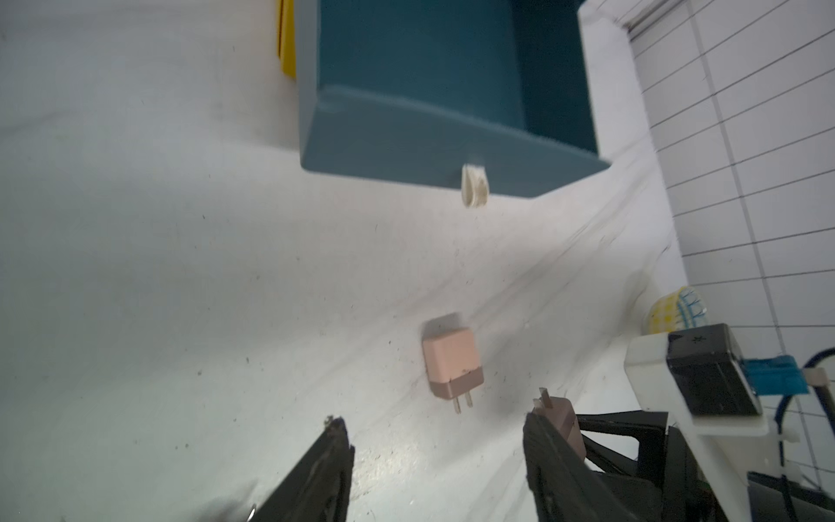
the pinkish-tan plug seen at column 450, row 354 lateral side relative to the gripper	right
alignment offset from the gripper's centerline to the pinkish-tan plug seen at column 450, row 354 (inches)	right: 1, down: 3
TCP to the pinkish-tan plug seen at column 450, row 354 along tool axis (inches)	5
